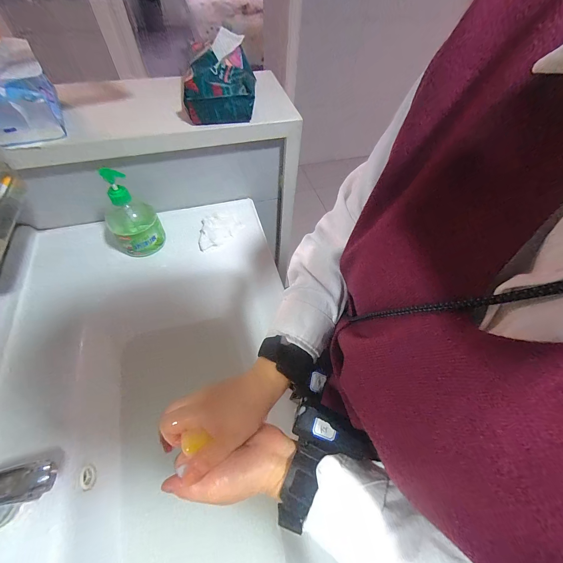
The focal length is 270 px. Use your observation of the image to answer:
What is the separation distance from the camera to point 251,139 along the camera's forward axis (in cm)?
49.9

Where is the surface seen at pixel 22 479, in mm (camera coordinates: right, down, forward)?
(-228, 174, 234)

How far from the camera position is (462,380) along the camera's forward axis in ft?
0.471

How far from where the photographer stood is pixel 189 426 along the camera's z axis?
0.251 metres

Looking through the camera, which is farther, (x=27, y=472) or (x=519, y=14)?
(x=27, y=472)

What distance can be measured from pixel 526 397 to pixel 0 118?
0.650m

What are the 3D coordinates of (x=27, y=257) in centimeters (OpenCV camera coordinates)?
(-44.2, -4.1, 46.3)

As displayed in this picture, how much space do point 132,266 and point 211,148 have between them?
0.908ft

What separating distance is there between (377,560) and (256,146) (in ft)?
1.937

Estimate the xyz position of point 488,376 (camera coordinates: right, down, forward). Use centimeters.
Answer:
(10.3, 4.7, 13.3)

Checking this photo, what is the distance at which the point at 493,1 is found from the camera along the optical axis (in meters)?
0.160

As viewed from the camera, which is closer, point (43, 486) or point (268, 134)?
point (43, 486)

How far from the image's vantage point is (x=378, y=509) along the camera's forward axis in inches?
8.46

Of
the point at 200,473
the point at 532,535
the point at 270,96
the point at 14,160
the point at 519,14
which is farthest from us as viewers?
the point at 270,96

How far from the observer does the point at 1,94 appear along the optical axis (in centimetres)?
36.4

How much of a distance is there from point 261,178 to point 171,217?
0.219m

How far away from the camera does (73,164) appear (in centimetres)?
44.6

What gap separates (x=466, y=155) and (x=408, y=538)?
27.4 centimetres

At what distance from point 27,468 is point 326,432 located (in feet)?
0.903

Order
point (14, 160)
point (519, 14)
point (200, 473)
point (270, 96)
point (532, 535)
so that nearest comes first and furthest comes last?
point (532, 535) < point (519, 14) < point (200, 473) < point (14, 160) < point (270, 96)

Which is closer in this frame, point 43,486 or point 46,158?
point 43,486

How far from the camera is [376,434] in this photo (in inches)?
7.60

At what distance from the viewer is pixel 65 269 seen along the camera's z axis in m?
0.486
